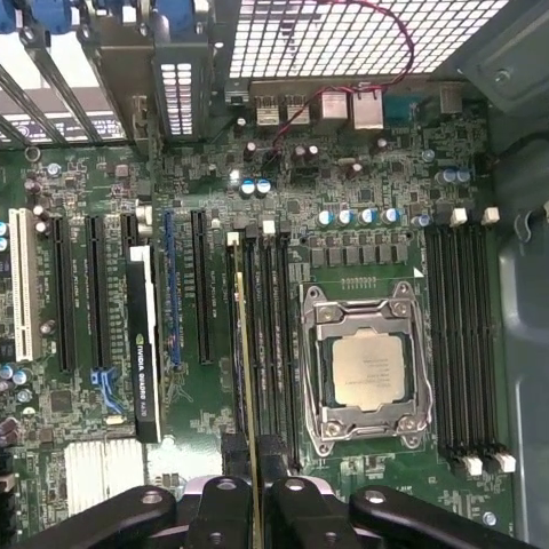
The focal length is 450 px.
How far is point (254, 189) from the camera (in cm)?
27.2
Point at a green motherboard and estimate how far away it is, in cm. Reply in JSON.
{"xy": [356, 260], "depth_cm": 27.2}
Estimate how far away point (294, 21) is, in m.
0.19
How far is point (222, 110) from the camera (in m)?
0.27
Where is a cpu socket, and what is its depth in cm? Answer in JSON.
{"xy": [366, 388], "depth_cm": 26.9}
